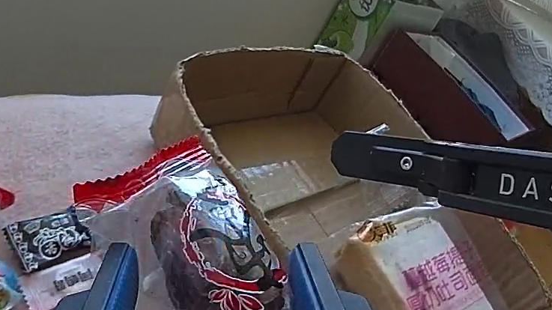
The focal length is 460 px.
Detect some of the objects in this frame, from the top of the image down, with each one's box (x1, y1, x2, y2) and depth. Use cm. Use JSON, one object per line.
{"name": "cardboard box", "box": [368, 31, 545, 148], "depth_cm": 78.3}
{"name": "black candy packet", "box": [3, 207, 91, 274], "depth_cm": 21.6}

